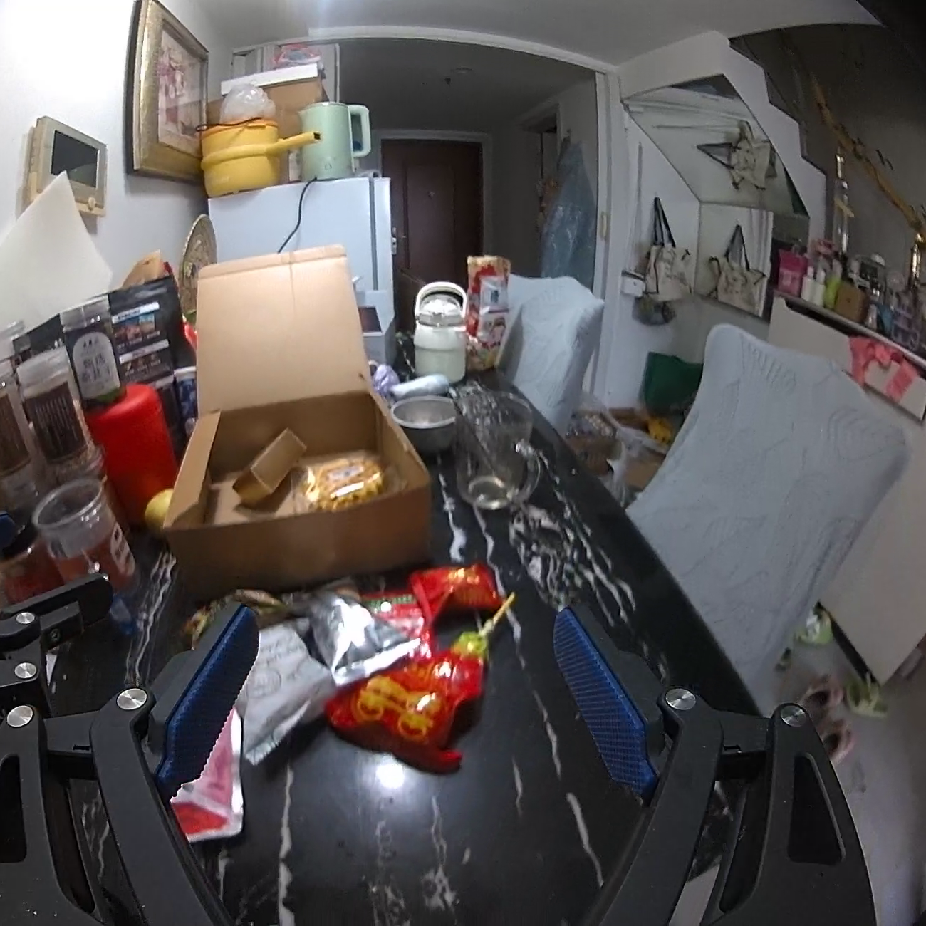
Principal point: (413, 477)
What is the position of the crinkled red foil packet in cm, measured from the camera along the axes x right, y up, z backward?

(0.2, -13.6, -25.2)

Where in 3D space is the white kettle, relative to the camera? Use the camera axes x right, y up, z backward and give the answer in cm.

(6.0, 28.5, -75.8)

